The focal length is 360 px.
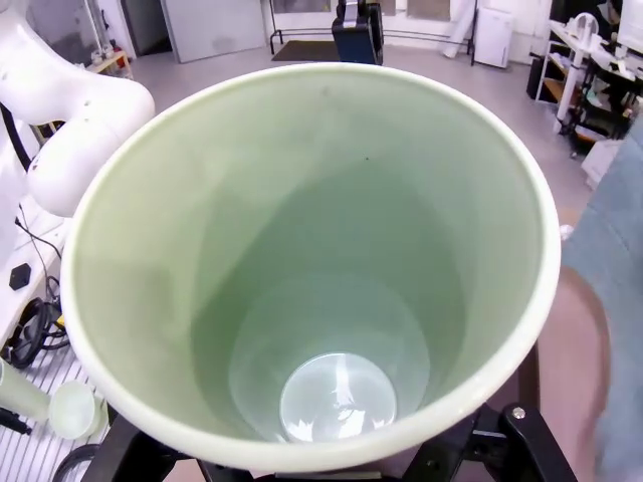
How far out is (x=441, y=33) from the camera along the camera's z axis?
10.104 ft

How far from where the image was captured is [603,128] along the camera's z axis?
1.98 m

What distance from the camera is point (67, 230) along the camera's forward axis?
0.75 metres

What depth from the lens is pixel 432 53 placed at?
3.15 metres

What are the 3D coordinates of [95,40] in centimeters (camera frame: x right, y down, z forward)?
(-196.7, -178.3, 229.5)

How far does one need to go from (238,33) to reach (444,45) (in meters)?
2.14

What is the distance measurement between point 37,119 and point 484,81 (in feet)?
10.52

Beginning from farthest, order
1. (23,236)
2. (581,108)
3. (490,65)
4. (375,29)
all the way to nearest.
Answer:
(490,65) → (581,108) → (23,236) → (375,29)

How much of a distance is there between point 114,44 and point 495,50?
4.46 m

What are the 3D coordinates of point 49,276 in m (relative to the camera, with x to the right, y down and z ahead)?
(-0.642, 0.062, 0.673)

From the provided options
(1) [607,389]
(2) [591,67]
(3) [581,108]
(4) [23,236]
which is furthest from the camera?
(3) [581,108]

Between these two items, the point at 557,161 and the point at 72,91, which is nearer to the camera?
the point at 72,91

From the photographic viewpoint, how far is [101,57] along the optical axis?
7.552 ft

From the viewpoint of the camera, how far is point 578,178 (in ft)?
6.17

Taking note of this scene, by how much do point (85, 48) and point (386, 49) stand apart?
9.267ft

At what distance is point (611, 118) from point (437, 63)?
5.590 feet

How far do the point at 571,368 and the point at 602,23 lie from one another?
3.20 metres

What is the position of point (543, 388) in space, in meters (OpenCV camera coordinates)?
(0.270, 0.172, 0.376)

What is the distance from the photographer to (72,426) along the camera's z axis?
0.46 m

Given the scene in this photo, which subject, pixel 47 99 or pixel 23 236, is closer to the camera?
pixel 47 99

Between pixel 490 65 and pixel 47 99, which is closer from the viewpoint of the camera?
pixel 47 99

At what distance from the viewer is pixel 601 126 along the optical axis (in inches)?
77.84

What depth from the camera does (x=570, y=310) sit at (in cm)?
43.9
